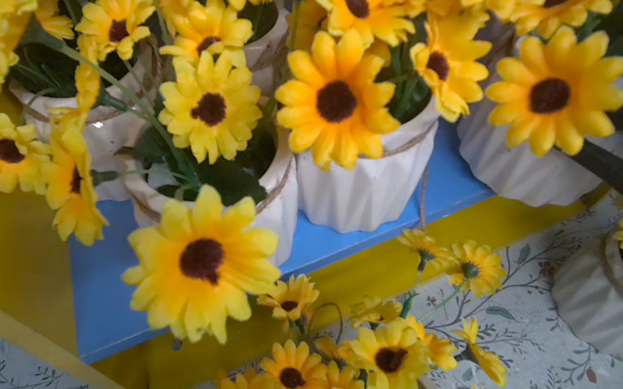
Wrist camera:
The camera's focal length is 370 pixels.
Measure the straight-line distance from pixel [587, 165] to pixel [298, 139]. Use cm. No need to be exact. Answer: 17
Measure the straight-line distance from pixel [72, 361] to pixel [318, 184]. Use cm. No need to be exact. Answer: 16
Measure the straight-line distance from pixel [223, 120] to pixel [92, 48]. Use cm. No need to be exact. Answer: 5
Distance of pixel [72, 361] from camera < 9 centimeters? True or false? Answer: false
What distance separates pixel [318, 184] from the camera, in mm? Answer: 210
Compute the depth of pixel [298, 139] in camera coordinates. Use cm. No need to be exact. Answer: 11
